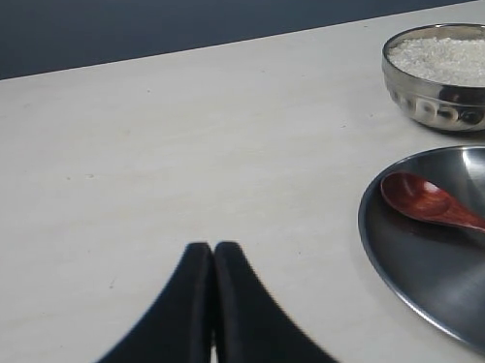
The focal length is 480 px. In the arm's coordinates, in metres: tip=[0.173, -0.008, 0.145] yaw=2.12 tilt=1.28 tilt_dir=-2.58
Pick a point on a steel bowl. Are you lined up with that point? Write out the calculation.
Steel bowl: at (448, 107)
Going straight down, the gripper lands: below the picture
Gap right in the picture ≈ 0.194 m
Gap up in the picture ≈ 0.269 m
Picture right, in the arm's axes = (cos(yaw), sin(yaw)) = (cos(2.12), sin(2.12)) = (-0.522, 0.853)
Picture up, in the arm's axes = (-sin(yaw), cos(yaw)) = (-0.853, -0.522)
Move = gap right × picture right + gap up × picture up = 0.194 × (-0.522, 0.853) + 0.269 × (-0.853, -0.522) = (-0.331, 0.025) m
Goal = tip + move = (0.173, -0.008) + (-0.331, 0.025) = (-0.158, 0.017) m
Length of the move = √((-0.331)² + 0.025²) = 0.332 m
Lined up (within 0.02 m)? 0.332 ≥ 0.02, so no
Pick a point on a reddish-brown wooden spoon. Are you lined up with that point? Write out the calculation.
Reddish-brown wooden spoon: at (409, 193)
Going straight down, the gripper lands: below the picture
Gap right in the picture ≈ 0.144 m
Gap up in the picture ≈ 0.199 m
Picture right, in the arm's axes = (cos(yaw), sin(yaw)) = (cos(2.12), sin(2.12)) = (-0.522, 0.853)
Picture up, in the arm's axes = (-sin(yaw), cos(yaw)) = (-0.853, -0.522)
Move = gap right × picture right + gap up × picture up = 0.144 × (-0.522, 0.853) + 0.199 × (-0.853, -0.522) = (-0.245, 0.019) m
Goal = tip + move = (0.173, -0.008) + (-0.245, 0.019) = (-0.072, 0.011) m
Length of the move = √((-0.245)² + 0.019²) = 0.246 m
Lined up (within 0.02 m)? 0.246 ≥ 0.02, so no
